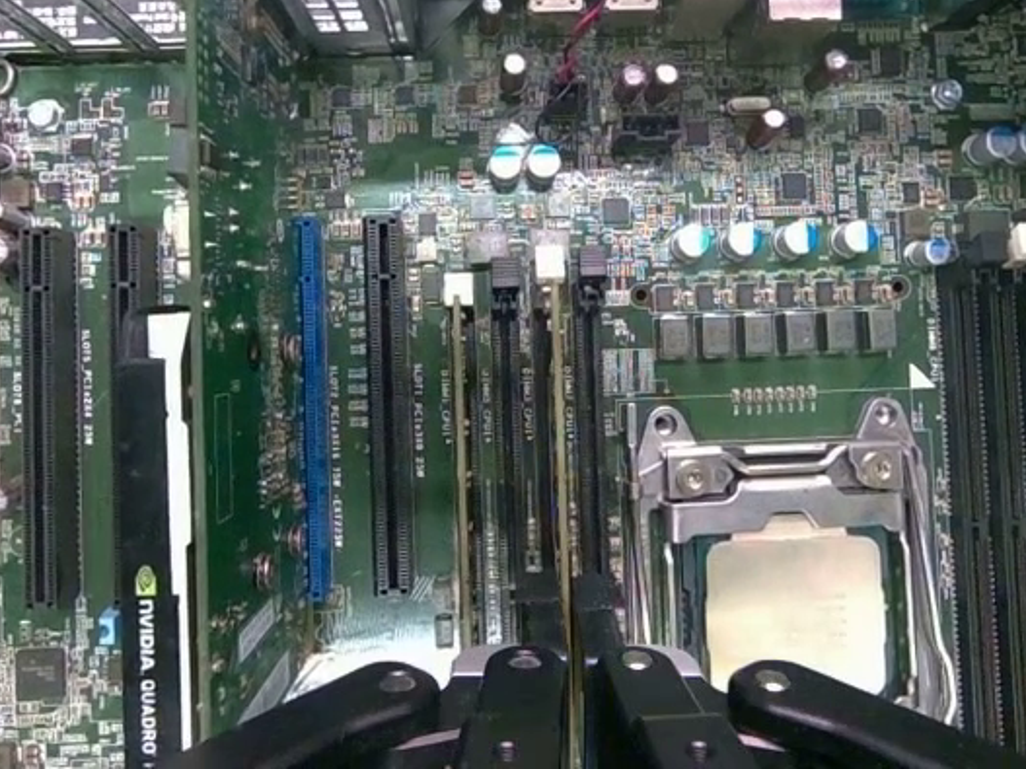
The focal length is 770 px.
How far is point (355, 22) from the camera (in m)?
0.18
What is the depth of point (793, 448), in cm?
19.0
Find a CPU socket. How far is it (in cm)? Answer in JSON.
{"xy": [781, 563], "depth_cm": 18.6}
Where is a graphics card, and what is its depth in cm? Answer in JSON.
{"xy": [148, 575], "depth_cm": 12.0}
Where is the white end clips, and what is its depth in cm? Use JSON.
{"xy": [551, 261], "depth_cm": 17.6}
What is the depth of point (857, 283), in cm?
19.6
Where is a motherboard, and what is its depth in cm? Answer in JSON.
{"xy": [715, 166], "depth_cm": 19.7}
